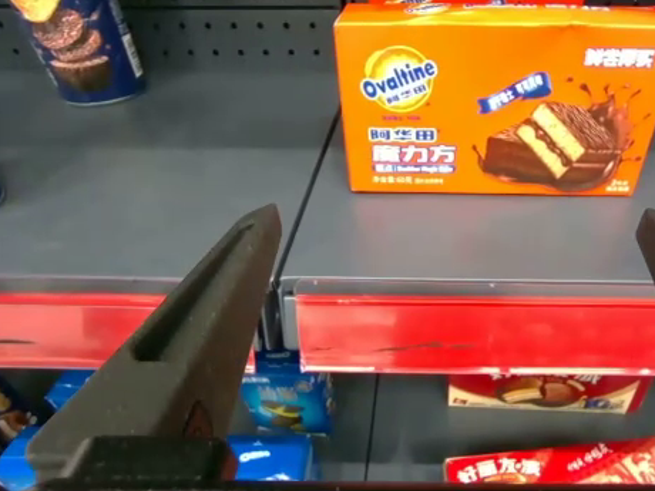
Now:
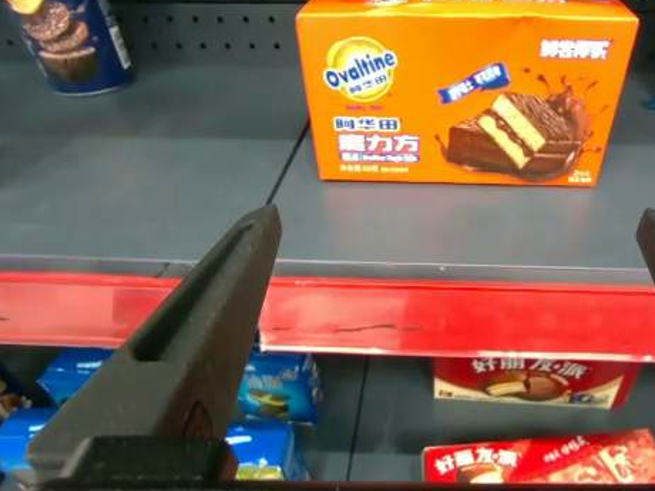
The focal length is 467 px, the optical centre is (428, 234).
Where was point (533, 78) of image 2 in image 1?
[575, 88]
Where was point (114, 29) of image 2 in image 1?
[127, 37]
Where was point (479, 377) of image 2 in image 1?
[494, 385]
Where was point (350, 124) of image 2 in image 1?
[386, 135]
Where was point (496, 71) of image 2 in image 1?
[538, 81]
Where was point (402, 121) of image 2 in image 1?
[439, 132]
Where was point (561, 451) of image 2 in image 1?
[584, 460]
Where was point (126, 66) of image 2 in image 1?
[138, 74]
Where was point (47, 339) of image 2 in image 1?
[76, 363]
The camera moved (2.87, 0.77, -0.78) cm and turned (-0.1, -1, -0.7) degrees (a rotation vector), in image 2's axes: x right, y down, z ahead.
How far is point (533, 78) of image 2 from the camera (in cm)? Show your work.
Same point in image 1: (575, 88)
Lens distortion: small
Corrected for the turn = (575, 88) rotated by (0.1, 1, 0.7) degrees = (586, 88)
Disparity in x = 586 − 533 = 53 px
Pixels from centre = 586 − 428 = 158 px
Depth = (focal length × move right − pixels from centre × move ahead) / disparity = (467 × 2.87 − 158 × (-0.78)) / 53 = (1340.29 − (-123.24)) / 53 = 1463.53 / 53 = 27.6 cm
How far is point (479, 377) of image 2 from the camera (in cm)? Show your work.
Same point in image 1: (494, 385)
Lens distortion: small
Corrected for the turn = (494, 385) rotated by (0.1, 1, 0.7) degrees = (500, 385)
Disparity in x = 500 − 479 = 21 px
Pixels from centre = 500 − 428 = 72 px
Depth = (focal length × move right − pixels from centre × move ahead) / disparity = (467 × 2.87 − 72 × (-0.78)) / 21 = (1340.29 − (-56.16)) / 21 = 1396.45 / 21 = 66.5 cm
